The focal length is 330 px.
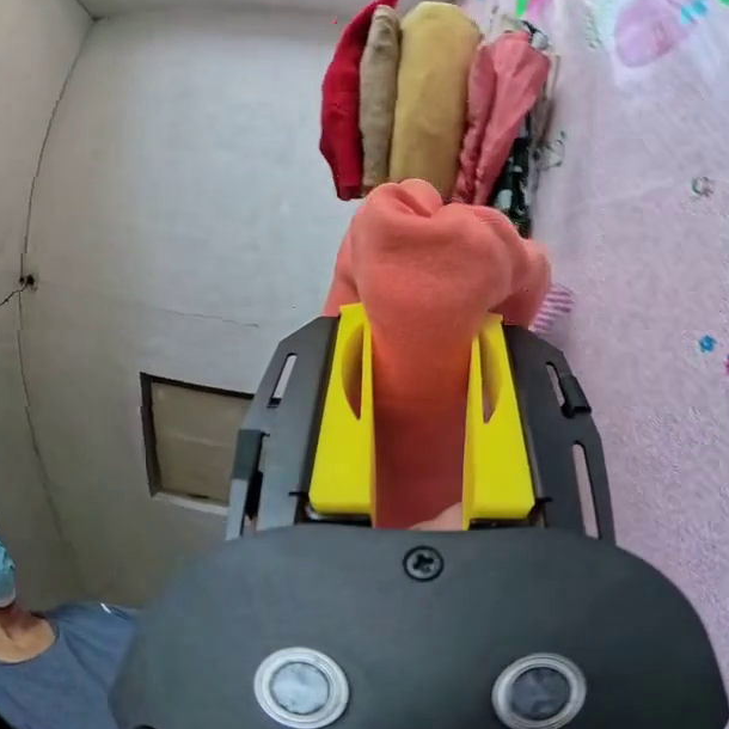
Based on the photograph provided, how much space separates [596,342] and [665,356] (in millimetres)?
102

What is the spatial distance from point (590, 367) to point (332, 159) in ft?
1.899

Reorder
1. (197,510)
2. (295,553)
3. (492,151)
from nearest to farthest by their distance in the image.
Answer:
(295,553), (492,151), (197,510)

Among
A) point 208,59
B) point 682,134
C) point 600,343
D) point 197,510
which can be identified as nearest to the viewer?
point 682,134

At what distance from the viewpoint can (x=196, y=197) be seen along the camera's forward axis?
6.394 ft

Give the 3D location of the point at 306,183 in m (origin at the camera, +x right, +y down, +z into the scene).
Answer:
(-0.416, -1.167, 1.989)

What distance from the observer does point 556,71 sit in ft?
1.246

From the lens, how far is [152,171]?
1849 mm

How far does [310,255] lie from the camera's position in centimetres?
212.2

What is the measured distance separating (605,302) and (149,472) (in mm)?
3210

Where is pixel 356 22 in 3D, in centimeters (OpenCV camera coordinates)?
(-4.4, -62.6, 41.3)

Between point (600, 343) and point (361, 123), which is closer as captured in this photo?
point (600, 343)

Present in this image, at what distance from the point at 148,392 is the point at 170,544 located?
1.530m

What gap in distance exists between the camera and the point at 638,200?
26.0 cm

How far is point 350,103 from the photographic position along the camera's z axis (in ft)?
1.567

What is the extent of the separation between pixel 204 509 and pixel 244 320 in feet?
5.464

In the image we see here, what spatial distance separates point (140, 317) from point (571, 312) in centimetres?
260.4

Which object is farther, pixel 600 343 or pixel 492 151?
pixel 492 151

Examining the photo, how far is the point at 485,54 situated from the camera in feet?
1.244

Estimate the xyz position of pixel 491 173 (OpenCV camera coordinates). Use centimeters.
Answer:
(20.4, -30.9, 46.0)

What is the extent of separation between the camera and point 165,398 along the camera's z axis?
94.13 inches

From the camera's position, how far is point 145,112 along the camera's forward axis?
169.6 centimetres

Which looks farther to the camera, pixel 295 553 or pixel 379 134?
pixel 379 134
